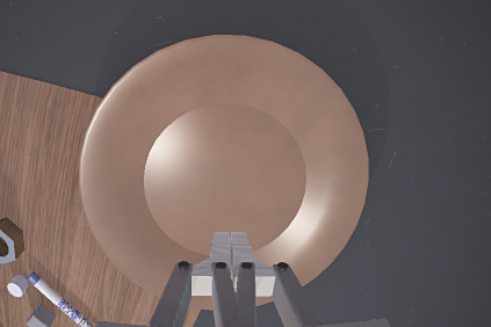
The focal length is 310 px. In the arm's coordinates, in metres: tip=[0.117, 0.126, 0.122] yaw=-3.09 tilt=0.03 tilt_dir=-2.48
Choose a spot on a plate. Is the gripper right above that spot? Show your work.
Plate: at (223, 160)
Where the gripper would land: (220, 179)
Offset right in the image ≈ 0.002 m
Offset up in the image ≈ 0.016 m
Image right, in the arm's axes = (cos(yaw), sin(yaw)) = (cos(-3.09), sin(-3.09)) = (-0.999, -0.052)
Image up, in the arm's axes = (-sin(yaw), cos(yaw)) = (0.052, -0.999)
Move = offset right × image right + offset up × image up = 0.002 × (-0.999, -0.052) + 0.016 × (0.052, -0.999) = (-0.001, -0.016) m
Goal = tip + move = (0.117, 0.126) + (-0.001, -0.016) = (0.116, 0.110) m
Distance to move = √((-0.001)² + (-0.016)²) = 0.016 m
Lined up (within 0.02 m)? 0.016 < 0.02, so yes
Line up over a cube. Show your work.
Cube: at (41, 319)
Where the gripper would land: (220, 179)
Offset right in the image ≈ -0.188 m
Offset up in the image ≈ -0.157 m
Image right, in the arm's axes = (cos(yaw), sin(yaw)) = (cos(-3.09), sin(-3.09)) = (-0.999, -0.052)
Image up, in the arm's axes = (-sin(yaw), cos(yaw)) = (0.052, -0.999)
Move = offset right × image right + offset up × image up = -0.188 × (-0.999, -0.052) + (-0.157) × (0.052, -0.999) = (0.180, 0.167) m
Goal = tip + move = (0.117, 0.126) + (0.180, 0.167) = (0.297, 0.293) m
Distance to move = √(0.180² + 0.167²) = 0.246 m
Lined up to begin with (within 0.02 m)? 0.246 ≥ 0.02, so no
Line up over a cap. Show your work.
Cap: at (17, 285)
Where the gripper would land: (220, 179)
Offset right in the image ≈ -0.206 m
Offset up in the image ≈ -0.116 m
Image right, in the arm's axes = (cos(yaw), sin(yaw)) = (cos(-3.09), sin(-3.09)) = (-0.999, -0.052)
Image up, in the arm's axes = (-sin(yaw), cos(yaw)) = (0.052, -0.999)
Move = offset right × image right + offset up × image up = -0.206 × (-0.999, -0.052) + (-0.116) × (0.052, -0.999) = (0.200, 0.127) m
Goal = tip + move = (0.117, 0.126) + (0.200, 0.127) = (0.317, 0.253) m
Distance to move = √(0.200² + 0.127²) = 0.237 m
Lined up to begin with (within 0.02 m)? 0.237 ≥ 0.02, so no
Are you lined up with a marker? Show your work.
Marker: at (59, 302)
Where the gripper would land: (220, 179)
Offset right in the image ≈ -0.163 m
Offset up in the image ≈ -0.136 m
Image right, in the arm's axes = (cos(yaw), sin(yaw)) = (cos(-3.09), sin(-3.09)) = (-0.999, -0.052)
Image up, in the arm's axes = (-sin(yaw), cos(yaw)) = (0.052, -0.999)
Move = offset right × image right + offset up × image up = -0.163 × (-0.999, -0.052) + (-0.136) × (0.052, -0.999) = (0.156, 0.144) m
Goal = tip + move = (0.117, 0.126) + (0.156, 0.144) = (0.273, 0.270) m
Distance to move = √(0.156² + 0.144²) = 0.212 m
Lined up (within 0.02 m)? 0.212 ≥ 0.02, so no
